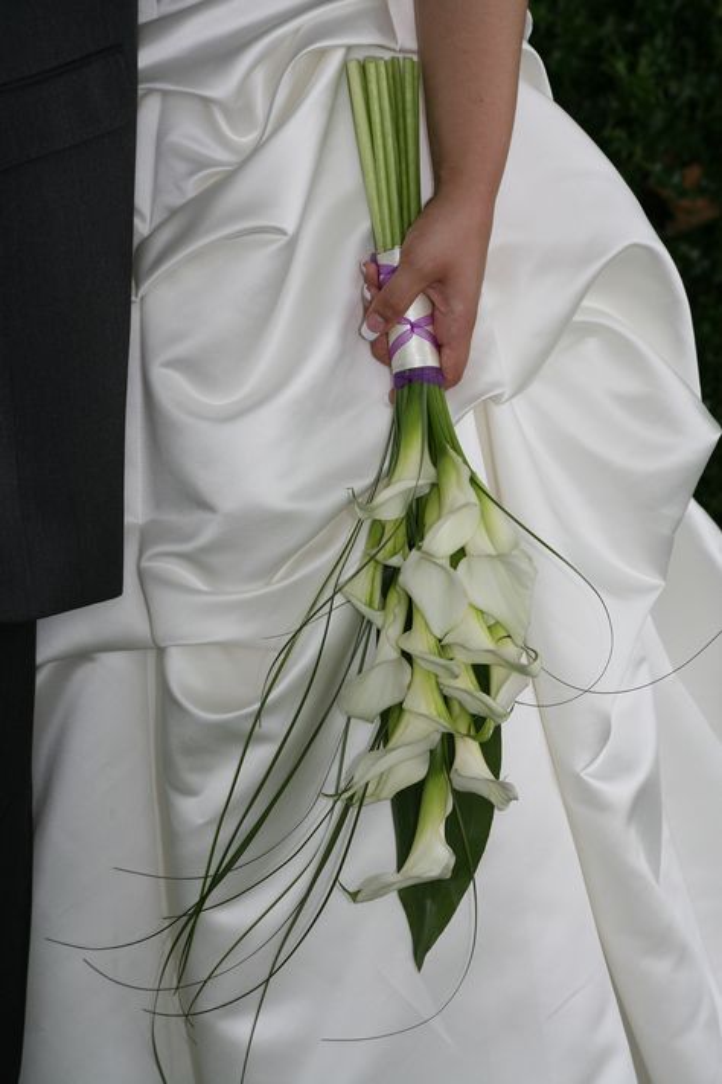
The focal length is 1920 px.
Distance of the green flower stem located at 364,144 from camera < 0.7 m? nope
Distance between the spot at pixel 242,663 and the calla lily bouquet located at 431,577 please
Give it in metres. approximately 0.23 m
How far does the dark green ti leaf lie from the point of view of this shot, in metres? approximately 1.25 m
